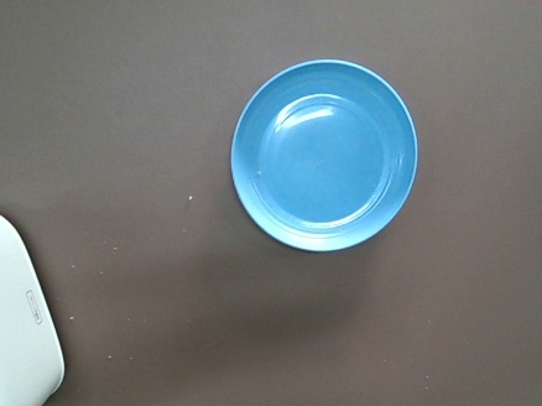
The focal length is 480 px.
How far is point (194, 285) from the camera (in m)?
0.559
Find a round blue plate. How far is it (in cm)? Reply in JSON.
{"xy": [323, 144], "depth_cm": 52.0}
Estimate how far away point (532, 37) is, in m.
0.508
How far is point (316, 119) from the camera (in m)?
0.513
